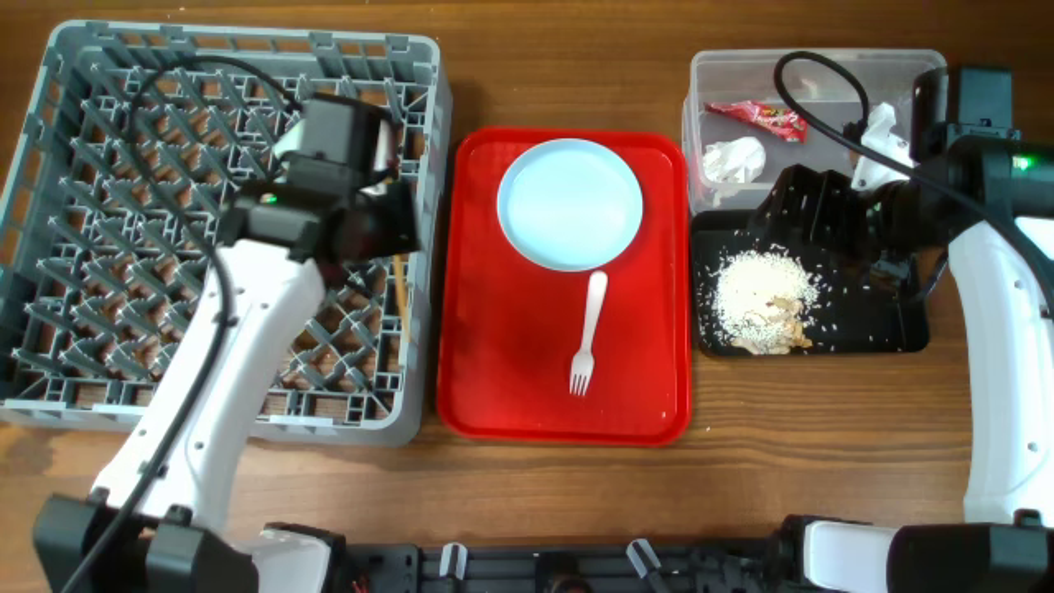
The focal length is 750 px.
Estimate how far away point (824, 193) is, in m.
0.618
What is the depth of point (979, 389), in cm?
44.9
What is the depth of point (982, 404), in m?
0.443
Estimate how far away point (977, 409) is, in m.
0.449
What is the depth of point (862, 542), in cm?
58.0
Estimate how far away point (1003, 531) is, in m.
0.386
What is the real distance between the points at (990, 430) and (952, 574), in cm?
8.4
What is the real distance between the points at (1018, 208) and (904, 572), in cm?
23.2
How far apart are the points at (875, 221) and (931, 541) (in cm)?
24.9
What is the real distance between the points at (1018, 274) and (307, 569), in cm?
56.7
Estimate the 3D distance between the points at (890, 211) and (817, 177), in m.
0.073
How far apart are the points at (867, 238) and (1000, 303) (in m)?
0.169
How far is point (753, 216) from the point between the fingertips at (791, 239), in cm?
5.3
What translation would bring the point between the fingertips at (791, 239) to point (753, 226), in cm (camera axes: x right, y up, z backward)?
-4.6, 1.0, 3.2
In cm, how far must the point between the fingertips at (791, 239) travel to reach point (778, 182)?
9.2
